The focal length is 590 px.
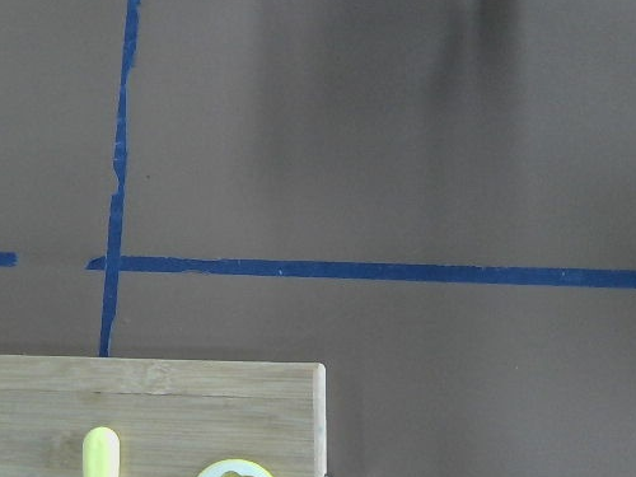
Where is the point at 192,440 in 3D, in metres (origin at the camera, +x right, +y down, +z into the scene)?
(-0.073, 0.118, 0.348)

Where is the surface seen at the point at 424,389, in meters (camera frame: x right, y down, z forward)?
(0.061, 0.086, 0.341)

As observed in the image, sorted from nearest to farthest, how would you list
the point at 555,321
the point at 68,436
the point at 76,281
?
1. the point at 555,321
2. the point at 68,436
3. the point at 76,281

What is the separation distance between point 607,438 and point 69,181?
1.188 feet

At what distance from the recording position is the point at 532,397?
1.086 ft

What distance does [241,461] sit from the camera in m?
0.337

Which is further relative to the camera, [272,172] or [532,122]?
[272,172]

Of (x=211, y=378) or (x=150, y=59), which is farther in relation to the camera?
(x=150, y=59)

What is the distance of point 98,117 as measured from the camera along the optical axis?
39.4 centimetres

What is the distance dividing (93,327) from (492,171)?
0.883 ft

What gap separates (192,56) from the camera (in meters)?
0.384

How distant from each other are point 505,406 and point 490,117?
165mm

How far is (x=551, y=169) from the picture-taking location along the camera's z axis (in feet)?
1.108

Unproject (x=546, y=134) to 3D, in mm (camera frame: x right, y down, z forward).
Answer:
(132, -60, 340)

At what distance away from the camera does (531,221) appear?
1.108 feet

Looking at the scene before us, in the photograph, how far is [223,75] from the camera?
379 millimetres

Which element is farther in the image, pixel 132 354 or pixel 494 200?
pixel 132 354

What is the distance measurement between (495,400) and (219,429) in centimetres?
15.8

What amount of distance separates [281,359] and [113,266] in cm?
12.7

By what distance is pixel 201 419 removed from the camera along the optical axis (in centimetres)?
34.8

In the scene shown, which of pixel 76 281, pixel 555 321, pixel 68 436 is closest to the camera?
pixel 555 321

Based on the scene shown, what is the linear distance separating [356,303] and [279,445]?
3.63 inches

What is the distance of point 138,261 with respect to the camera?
0.380m
